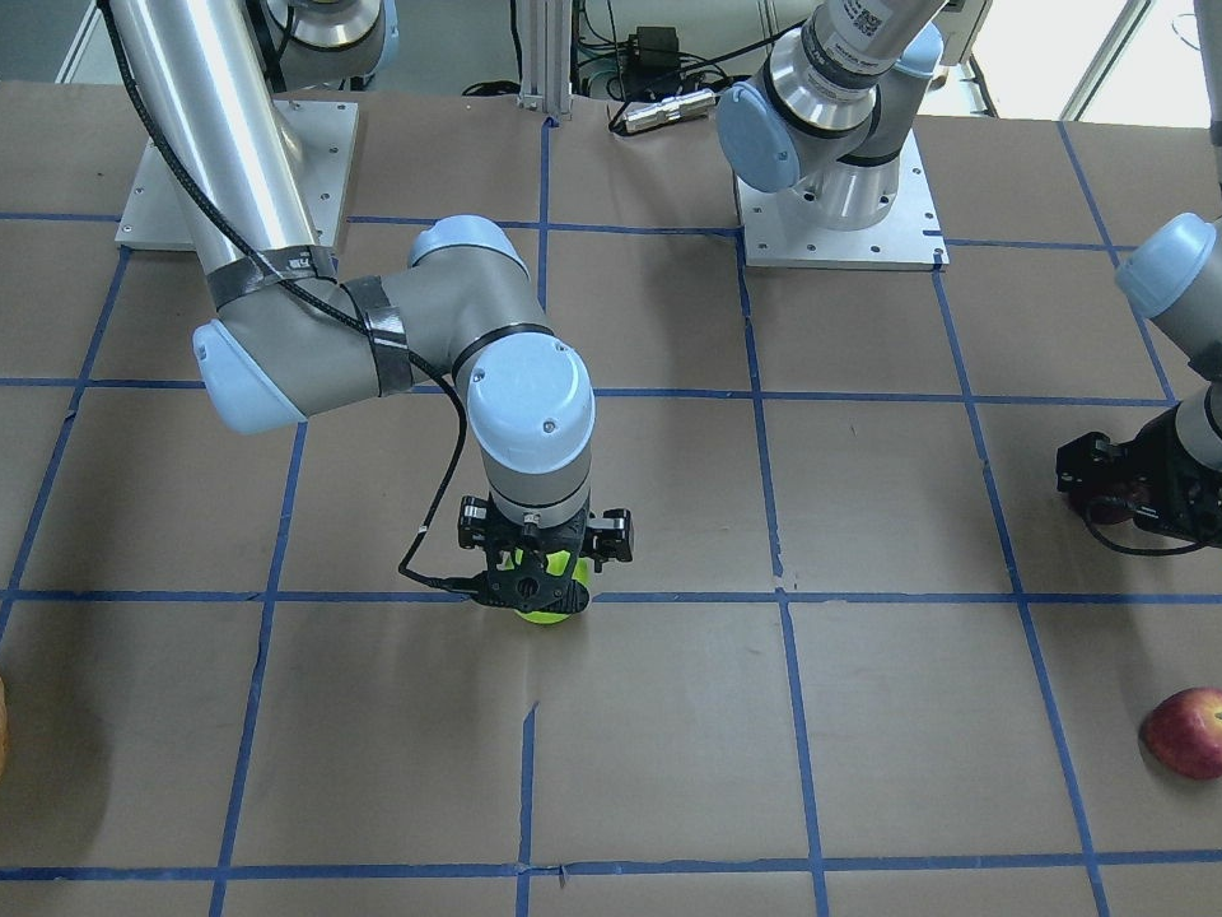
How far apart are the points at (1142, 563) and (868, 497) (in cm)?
28.0
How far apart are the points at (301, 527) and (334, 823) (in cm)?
28.2
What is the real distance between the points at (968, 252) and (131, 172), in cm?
104.2
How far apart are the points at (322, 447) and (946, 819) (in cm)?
69.3
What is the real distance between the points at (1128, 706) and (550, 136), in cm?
92.8
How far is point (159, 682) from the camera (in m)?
0.80
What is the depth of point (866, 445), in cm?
95.6
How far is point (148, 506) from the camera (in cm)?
87.9
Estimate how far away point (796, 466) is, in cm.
94.0
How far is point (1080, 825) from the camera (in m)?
0.77
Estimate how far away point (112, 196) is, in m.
1.09
